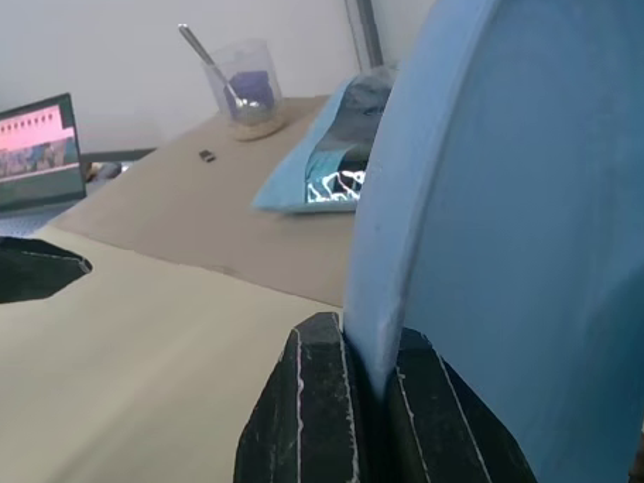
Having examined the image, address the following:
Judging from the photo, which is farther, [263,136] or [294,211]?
[263,136]

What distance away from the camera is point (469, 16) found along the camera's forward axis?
7.5 cm

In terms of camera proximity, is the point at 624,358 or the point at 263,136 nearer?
the point at 624,358

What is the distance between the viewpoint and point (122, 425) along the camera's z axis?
36.1 centimetres

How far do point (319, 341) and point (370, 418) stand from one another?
0.040ft

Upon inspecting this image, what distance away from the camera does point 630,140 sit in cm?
18.0

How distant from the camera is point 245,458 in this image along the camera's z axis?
0.211ft

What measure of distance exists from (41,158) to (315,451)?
1282 millimetres

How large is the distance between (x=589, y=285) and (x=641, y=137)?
0.050 m

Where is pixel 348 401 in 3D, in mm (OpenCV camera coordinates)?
(3, 19, 65)

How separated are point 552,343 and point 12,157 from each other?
1.314 m

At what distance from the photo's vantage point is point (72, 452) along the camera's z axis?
351mm

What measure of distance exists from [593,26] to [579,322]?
88 millimetres

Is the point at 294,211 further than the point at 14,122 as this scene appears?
No

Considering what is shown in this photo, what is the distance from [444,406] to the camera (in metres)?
0.066

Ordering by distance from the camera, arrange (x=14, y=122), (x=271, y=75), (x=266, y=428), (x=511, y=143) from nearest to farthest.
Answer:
(x=266, y=428) → (x=511, y=143) → (x=271, y=75) → (x=14, y=122)

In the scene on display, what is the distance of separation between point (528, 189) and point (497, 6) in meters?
0.074

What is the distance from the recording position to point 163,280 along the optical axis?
0.509m

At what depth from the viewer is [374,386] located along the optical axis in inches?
2.81

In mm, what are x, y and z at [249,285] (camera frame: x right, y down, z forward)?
(-60, 38, 462)

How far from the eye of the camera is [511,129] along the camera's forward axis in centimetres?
13.1

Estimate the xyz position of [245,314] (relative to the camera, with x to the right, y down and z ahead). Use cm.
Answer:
(-6.0, 5.7, 42.8)

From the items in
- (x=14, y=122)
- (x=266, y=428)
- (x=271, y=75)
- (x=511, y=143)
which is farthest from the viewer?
(x=14, y=122)
